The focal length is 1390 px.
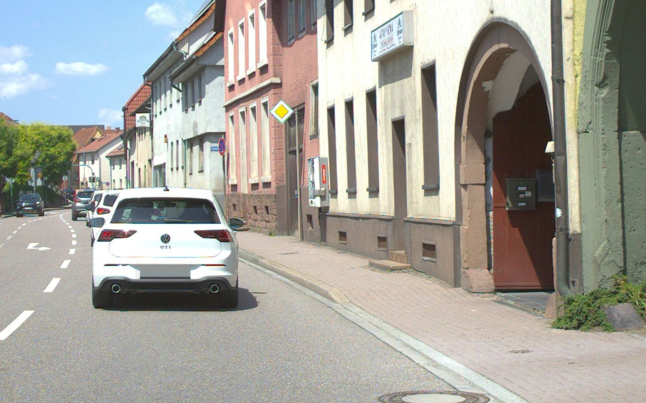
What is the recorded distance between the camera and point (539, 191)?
58.3 ft

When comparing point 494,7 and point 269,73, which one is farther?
point 269,73

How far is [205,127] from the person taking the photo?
54.4m

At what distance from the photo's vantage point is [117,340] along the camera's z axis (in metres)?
13.2

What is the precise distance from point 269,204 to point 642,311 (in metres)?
27.5

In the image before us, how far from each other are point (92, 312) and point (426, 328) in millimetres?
4101

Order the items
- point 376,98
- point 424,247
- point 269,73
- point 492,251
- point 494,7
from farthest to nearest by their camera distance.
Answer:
point 269,73 > point 376,98 > point 424,247 > point 492,251 > point 494,7

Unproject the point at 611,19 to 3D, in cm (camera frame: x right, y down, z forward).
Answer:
(266, -168, 1288)

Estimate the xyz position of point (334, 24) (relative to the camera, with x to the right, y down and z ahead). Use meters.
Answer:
(0.23, -3.65, 28.85)

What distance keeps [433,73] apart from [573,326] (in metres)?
7.43

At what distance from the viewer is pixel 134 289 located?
51.3 ft

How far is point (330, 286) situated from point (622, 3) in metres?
7.40

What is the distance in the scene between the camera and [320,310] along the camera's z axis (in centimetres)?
1637

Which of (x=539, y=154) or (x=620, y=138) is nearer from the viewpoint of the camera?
(x=620, y=138)

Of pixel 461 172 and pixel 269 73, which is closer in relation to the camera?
pixel 461 172

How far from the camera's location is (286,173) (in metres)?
37.0

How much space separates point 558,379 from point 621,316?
2669 millimetres

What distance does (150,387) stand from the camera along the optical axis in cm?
1006

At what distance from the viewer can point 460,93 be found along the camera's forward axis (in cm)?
1830

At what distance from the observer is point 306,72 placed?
34.9 metres

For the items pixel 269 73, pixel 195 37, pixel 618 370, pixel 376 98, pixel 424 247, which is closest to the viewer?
pixel 618 370

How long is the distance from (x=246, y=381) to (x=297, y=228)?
26.2m

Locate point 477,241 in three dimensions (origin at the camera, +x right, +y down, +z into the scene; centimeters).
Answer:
(197, 51, 1774)
